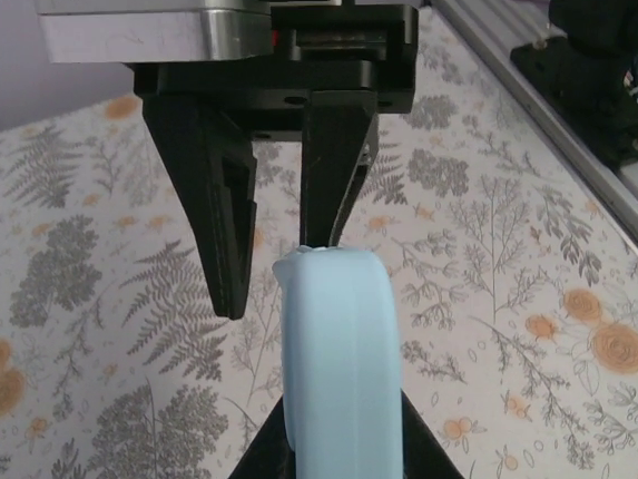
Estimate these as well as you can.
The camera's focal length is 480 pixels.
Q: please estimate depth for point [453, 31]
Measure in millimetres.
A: ~631 mm
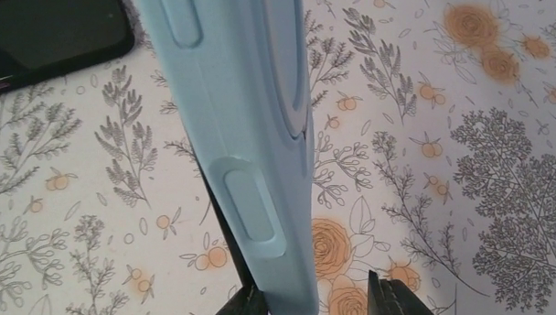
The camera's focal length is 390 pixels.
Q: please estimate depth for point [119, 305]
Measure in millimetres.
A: ~244 mm
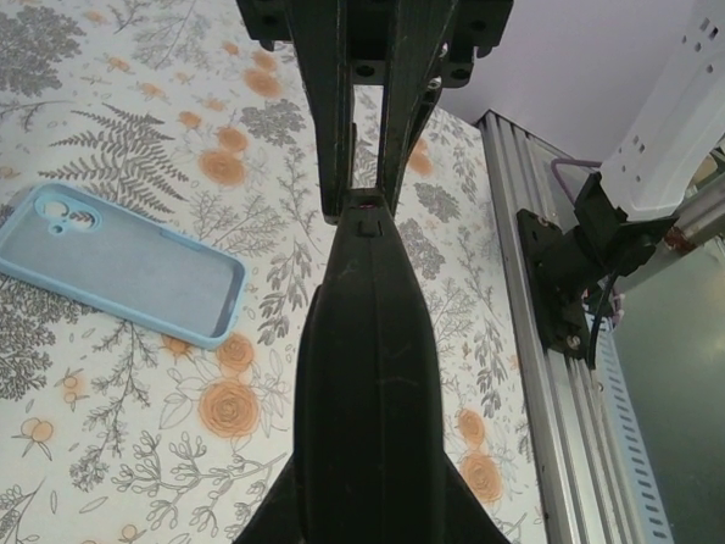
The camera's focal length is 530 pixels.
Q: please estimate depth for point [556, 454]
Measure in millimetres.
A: ~461 mm
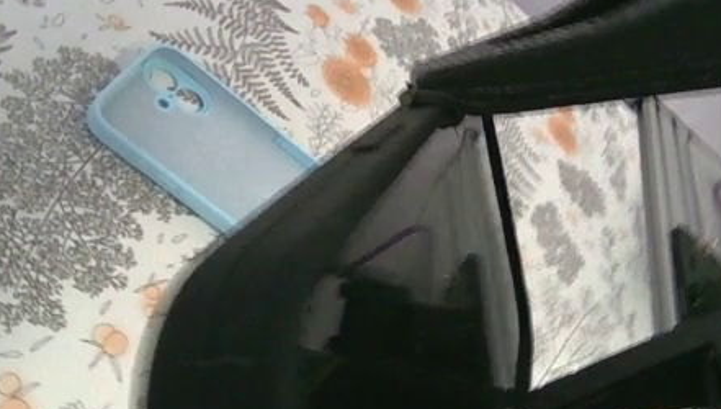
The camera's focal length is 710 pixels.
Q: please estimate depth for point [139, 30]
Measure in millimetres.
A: ~389 mm
